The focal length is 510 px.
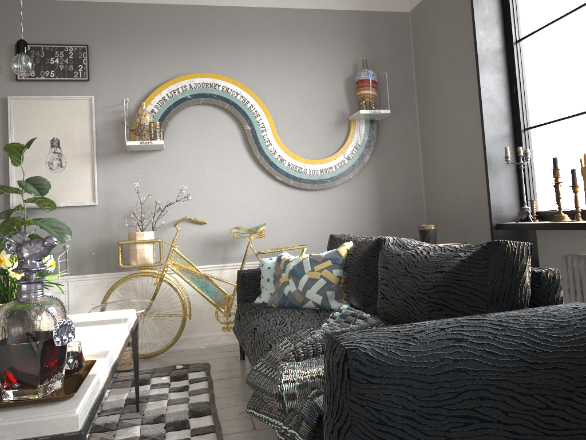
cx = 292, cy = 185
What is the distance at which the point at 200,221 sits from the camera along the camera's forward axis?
11.4 feet

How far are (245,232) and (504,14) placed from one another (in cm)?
234

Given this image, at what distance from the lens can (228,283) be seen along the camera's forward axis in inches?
143

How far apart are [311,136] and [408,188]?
3.05 ft

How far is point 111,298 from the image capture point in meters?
3.67

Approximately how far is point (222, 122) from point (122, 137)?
75cm

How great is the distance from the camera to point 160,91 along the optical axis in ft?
12.5

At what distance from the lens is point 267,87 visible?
13.3 ft

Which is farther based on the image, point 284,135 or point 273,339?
point 284,135

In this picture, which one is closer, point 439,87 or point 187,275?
point 187,275

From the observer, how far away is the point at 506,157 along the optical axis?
3.20 meters

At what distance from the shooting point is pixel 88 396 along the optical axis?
4.01ft

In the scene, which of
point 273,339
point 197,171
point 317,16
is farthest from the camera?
point 317,16

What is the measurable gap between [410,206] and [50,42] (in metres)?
3.07

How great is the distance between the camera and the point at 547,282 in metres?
1.66

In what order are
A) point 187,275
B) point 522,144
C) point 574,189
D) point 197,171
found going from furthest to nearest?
point 197,171 > point 187,275 > point 522,144 > point 574,189

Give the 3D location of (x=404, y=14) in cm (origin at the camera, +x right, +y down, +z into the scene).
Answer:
(96, -147, 436)

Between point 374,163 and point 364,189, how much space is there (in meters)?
0.23

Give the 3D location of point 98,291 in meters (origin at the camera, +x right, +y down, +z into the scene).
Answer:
(-1.41, 0.76, 3.65)

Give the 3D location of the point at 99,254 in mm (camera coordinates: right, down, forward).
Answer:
(-1406, 502, 3675)

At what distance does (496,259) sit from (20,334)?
4.53 feet

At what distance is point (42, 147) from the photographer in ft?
11.9

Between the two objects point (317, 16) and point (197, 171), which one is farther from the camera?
point (317, 16)
